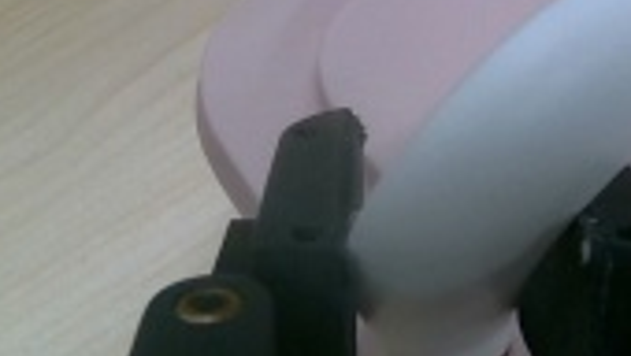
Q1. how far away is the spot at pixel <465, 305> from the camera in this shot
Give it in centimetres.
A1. 9.2 centimetres

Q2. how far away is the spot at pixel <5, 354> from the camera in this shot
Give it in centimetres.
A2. 28.2 centimetres

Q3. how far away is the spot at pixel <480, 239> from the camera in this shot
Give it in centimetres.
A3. 8.5 centimetres

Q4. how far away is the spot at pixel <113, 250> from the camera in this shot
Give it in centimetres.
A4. 28.9 centimetres

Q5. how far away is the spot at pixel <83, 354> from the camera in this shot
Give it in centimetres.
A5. 28.3 centimetres

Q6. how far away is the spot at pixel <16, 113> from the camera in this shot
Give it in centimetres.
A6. 29.4 centimetres

